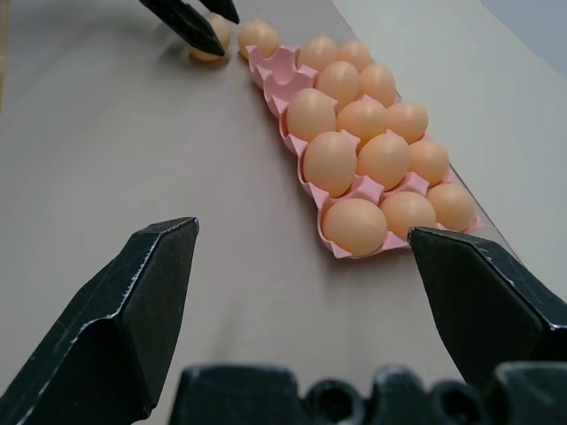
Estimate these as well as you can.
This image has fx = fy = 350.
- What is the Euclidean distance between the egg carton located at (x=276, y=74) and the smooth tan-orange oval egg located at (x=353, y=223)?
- 19.2 centimetres.
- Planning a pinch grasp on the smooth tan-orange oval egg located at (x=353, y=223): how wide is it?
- 4.0 centimetres.
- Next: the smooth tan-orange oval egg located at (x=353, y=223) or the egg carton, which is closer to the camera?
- The smooth tan-orange oval egg.
